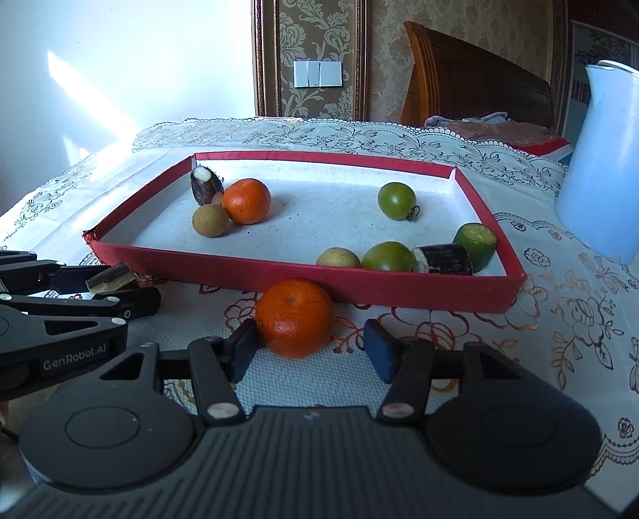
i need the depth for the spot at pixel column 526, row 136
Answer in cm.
It's roughly 109.7 cm from the lens.
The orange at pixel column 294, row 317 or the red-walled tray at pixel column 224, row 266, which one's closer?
The orange is closer to the camera.
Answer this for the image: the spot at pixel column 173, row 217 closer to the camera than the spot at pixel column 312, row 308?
no
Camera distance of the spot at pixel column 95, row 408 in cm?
Estimated at 4.6 cm.
